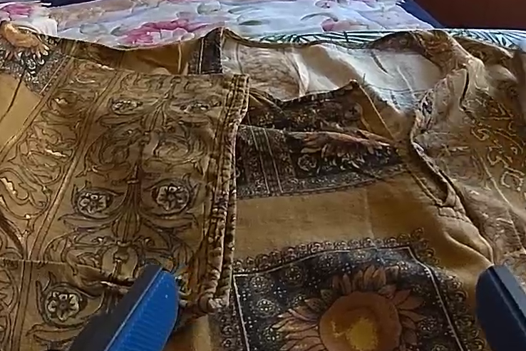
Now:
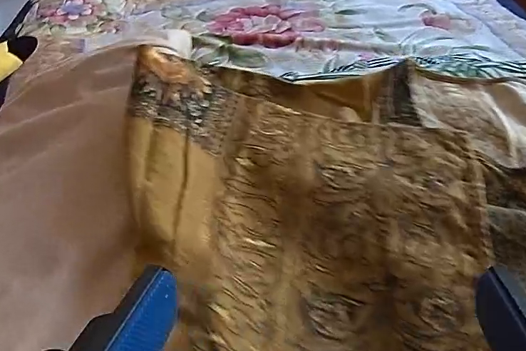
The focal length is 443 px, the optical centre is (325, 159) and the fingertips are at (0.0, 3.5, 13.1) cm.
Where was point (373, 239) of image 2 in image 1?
[136, 147]
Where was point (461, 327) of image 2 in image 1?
[188, 209]
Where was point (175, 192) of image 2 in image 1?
[1, 113]
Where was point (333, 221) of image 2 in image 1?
[112, 137]
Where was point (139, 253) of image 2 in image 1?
out of view
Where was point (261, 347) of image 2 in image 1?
[33, 215]
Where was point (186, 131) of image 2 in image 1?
[20, 77]
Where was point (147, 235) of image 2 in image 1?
out of view
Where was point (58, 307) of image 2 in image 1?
out of view
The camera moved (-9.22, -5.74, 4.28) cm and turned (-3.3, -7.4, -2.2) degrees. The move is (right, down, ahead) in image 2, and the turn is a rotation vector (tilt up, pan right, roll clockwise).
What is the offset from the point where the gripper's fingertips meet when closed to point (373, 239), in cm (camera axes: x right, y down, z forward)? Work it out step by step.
Match in image 1: (136, 147)
Lens distortion: too large to triangulate
Estimated depth ≈ 18.9 cm
Right of the camera = (x − centre x) × depth / focal length = (373 − 325) × 18.9 / 443 = 2.0 cm
Down from the camera = (y − centre y) × depth / focal length = (239 − 159) × 18.9 / 443 = 3.4 cm
From the fingertips = (right, down, depth) − fingertips = (2.0, 3.4, 18.9) − (0.0, 3.5, 13.1) = (2.0, -0.1, 5.8) cm
Would closing now pinch that exact spot? no
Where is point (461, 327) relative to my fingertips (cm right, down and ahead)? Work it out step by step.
Match in image 1: (188, 209)
Lens distortion: too large to triangulate
Estimated depth ≈ 16.2 cm
Right of the camera ≈ 5.4 cm
Down from the camera ≈ 6.7 cm
From the fingertips = (right, down, depth) − fingertips = (5.4, 6.7, 16.2) − (0.0, 3.5, 13.1) = (5.4, 3.2, 3.1) cm
Would closing now pinch that exact spot? no
